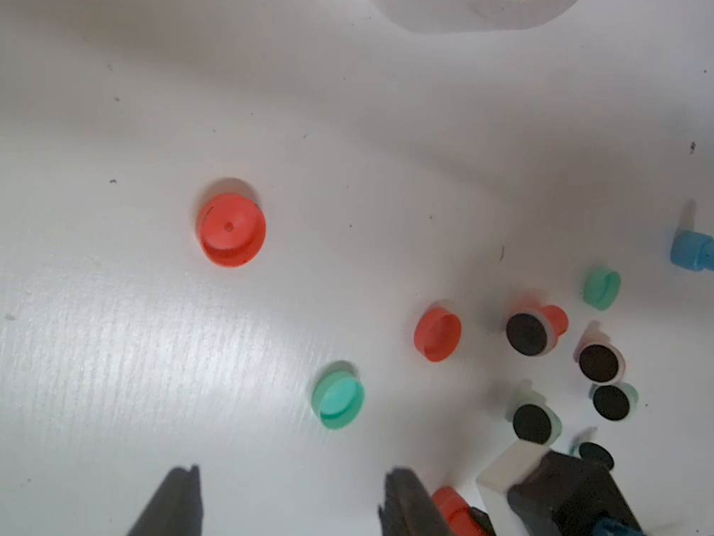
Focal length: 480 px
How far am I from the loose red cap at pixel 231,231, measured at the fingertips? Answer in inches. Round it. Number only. 4
